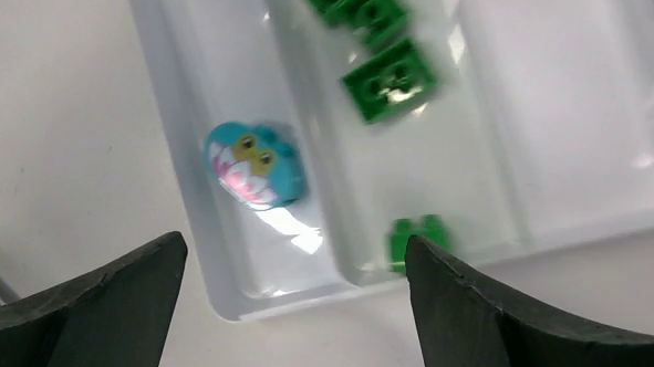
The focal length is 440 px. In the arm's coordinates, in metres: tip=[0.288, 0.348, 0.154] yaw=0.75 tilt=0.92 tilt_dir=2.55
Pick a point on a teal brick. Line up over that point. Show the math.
Teal brick: at (253, 164)
Where the gripper would land: (361, 222)
Error right in the picture ≈ -0.061 m
Error up in the picture ≈ 0.036 m
Picture right, in the arm's axes = (cos(yaw), sin(yaw)) = (cos(0.75), sin(0.75)) = (0.732, 0.682)
Picture up, in the arm's axes = (-sin(yaw), cos(yaw)) = (-0.682, 0.732)
Move = error right × picture right + error up × picture up = -0.061 × (0.732, 0.682) + 0.036 × (-0.682, 0.732) = (-0.069, -0.015) m
New position = tip + move = (0.288, 0.348) + (-0.069, -0.015) = (0.219, 0.333) m
Distance to move = √((-0.069)² + (-0.015)²) = 0.071 m
Lined up to begin with (within 0.02 m)? 0.071 ≥ 0.02, so no
